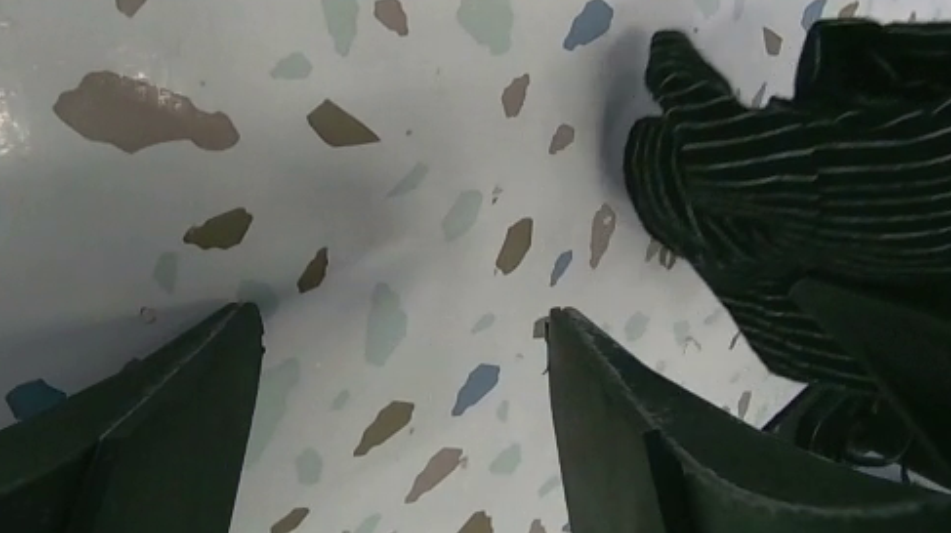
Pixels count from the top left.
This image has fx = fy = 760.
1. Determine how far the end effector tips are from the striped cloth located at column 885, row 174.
About 10.6 centimetres
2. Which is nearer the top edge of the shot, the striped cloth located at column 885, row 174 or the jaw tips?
The striped cloth located at column 885, row 174
